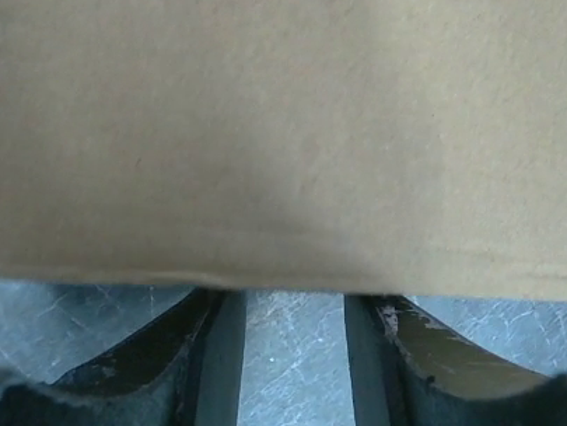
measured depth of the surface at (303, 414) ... 17 cm.
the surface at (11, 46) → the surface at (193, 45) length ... 3 cm.
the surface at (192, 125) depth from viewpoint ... 9 cm.
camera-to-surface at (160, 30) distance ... 9 cm.
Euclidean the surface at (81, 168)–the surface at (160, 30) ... 3 cm.
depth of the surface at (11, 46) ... 9 cm.
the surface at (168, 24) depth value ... 9 cm.
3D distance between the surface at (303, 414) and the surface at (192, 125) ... 11 cm.
